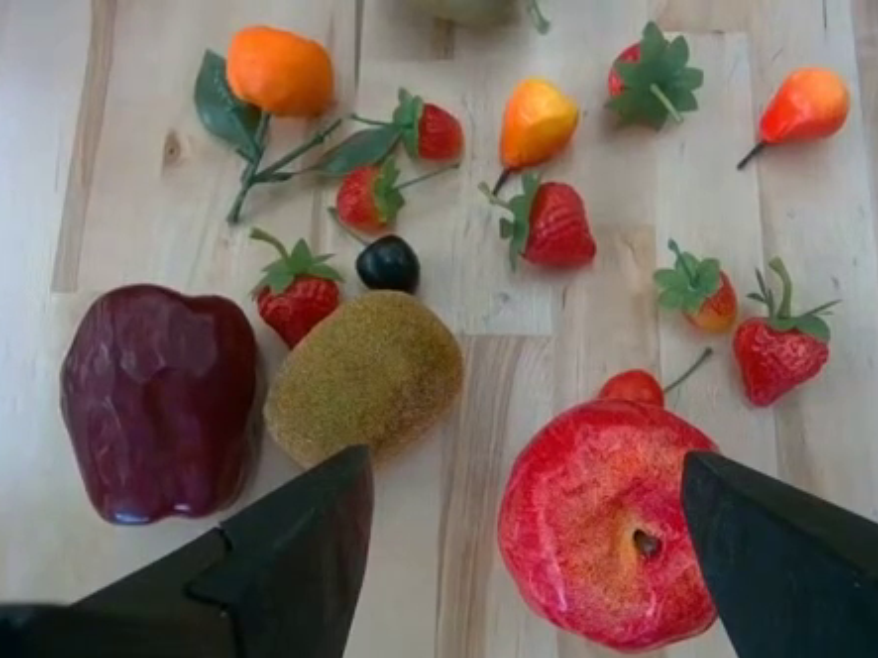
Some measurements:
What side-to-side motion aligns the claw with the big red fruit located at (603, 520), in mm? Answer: 27 right
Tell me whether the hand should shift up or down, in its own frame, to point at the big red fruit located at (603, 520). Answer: down
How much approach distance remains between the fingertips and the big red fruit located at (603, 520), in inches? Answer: 2.4
